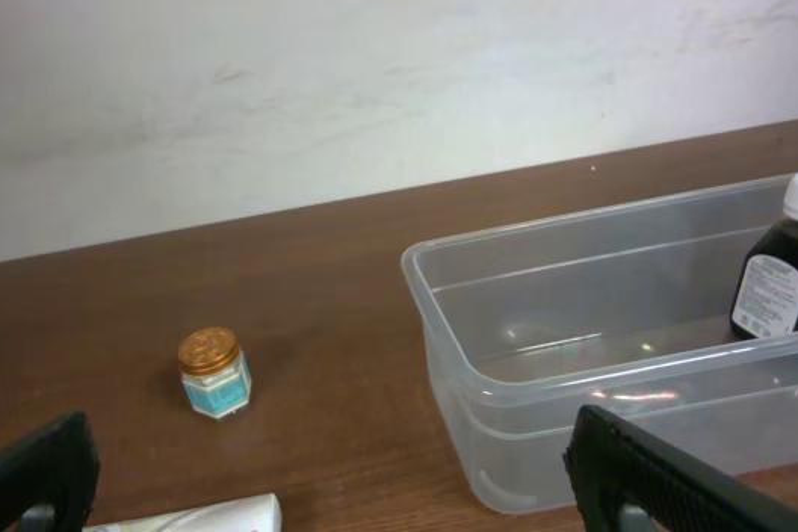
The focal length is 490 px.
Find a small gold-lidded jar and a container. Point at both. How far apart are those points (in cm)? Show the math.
Small gold-lidded jar: at (216, 378), depth: about 31.5 cm
Container: at (575, 303), depth: about 33.3 cm
Gap across the image: about 24.4 cm
Depth gap = 33.3 - 31.5 = 1.8 cm
Straight-line distance = sqrt(gap across the image^2 + depth gap^2) = sqrt(24.4^2 + 1.8^2) = 24.5 cm
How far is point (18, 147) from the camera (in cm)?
54.9
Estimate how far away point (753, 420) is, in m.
0.22
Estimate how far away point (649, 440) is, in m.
0.08
